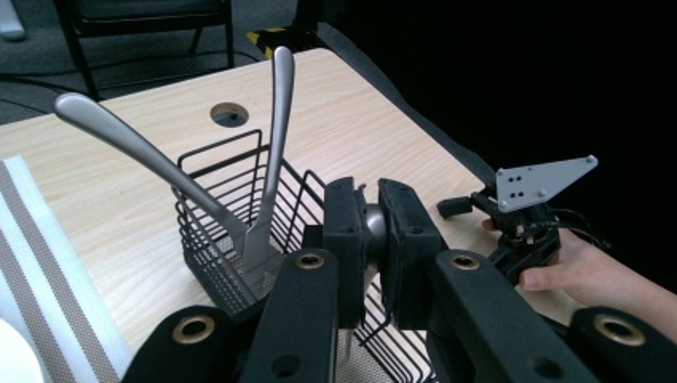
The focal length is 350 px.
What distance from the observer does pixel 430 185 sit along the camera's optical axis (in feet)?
1.54

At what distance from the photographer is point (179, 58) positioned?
4.721 ft

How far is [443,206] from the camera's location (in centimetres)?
42.7

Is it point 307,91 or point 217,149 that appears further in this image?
point 307,91

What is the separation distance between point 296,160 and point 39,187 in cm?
26.2

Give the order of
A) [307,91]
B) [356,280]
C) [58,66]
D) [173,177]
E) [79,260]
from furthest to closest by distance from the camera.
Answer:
[58,66], [307,91], [79,260], [173,177], [356,280]

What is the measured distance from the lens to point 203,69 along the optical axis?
1437mm

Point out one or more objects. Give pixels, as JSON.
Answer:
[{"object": "metal utensil", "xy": [371, 229]}]

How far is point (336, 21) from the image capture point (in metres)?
1.63

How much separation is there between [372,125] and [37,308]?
1.394 ft

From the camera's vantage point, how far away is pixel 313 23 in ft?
5.21

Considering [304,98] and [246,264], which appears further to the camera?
[304,98]

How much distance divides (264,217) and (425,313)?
0.19 m

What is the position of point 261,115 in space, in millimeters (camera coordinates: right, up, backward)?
(-106, 104, -471)

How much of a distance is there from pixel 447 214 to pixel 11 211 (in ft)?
1.47

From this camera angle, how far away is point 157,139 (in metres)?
0.40

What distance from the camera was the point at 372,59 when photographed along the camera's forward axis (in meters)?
1.50

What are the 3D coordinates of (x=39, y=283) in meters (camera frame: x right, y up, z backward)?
(-0.249, -0.076, -0.285)
